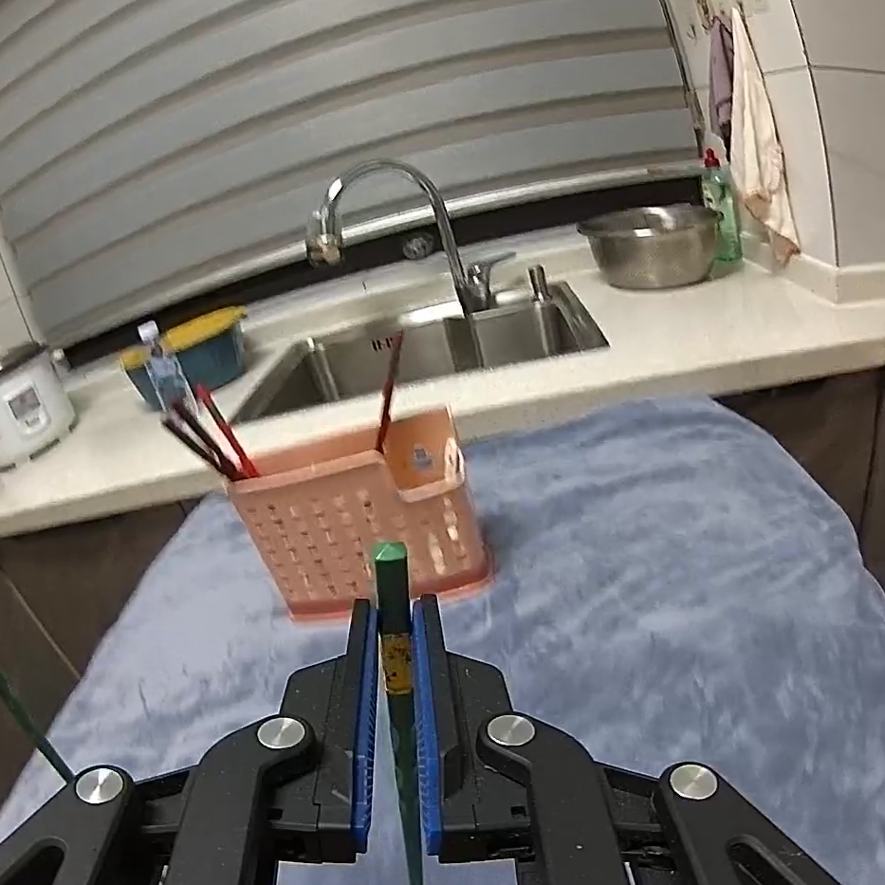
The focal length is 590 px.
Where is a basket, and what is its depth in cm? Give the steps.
Position in the image: (317, 508)
Edge pixels: (257, 548), (468, 493)
Size in pixels = √((468 − 257)² + (548 − 493)²) = 218 px
Actual size ≈ 17.9 cm
Distance = focal length × actual size / size in pixels = 590 × 17.9 / 218 = 48.4 cm
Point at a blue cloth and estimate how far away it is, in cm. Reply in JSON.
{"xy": [680, 599], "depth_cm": 38.8}
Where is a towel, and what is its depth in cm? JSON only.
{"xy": [754, 145], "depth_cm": 68.4}
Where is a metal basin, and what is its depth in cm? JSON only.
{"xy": [333, 367], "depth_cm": 120.8}
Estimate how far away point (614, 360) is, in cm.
69.7
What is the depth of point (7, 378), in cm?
102.7
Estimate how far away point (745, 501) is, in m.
0.46
